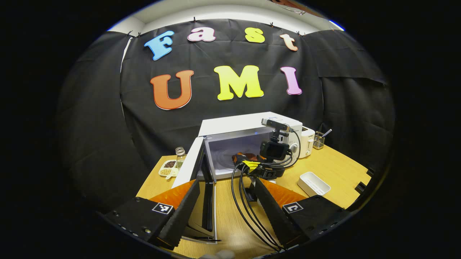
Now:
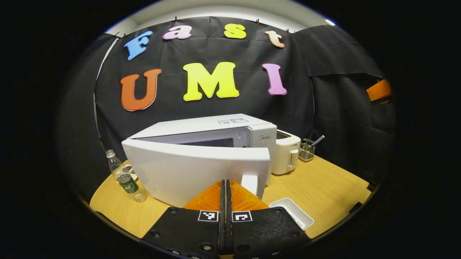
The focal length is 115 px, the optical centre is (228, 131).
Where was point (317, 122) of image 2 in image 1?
[326, 116]
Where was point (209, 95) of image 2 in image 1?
[239, 95]
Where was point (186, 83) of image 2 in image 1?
[219, 84]
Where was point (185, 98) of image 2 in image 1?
[219, 98]
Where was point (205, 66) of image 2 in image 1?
[234, 69]
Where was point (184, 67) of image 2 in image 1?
[215, 70]
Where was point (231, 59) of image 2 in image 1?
[255, 62]
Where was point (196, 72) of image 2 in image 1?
[226, 74]
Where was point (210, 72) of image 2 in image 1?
[238, 75]
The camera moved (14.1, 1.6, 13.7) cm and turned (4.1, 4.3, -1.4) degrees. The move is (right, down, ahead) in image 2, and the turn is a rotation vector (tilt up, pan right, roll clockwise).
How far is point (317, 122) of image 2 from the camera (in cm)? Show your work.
In image 1: (326, 116)
Lens distortion: too large to triangulate
Depth ≈ 80.0 cm
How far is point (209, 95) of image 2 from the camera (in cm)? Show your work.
In image 1: (239, 95)
Lens distortion: too large to triangulate
Depth ≈ 65.8 cm
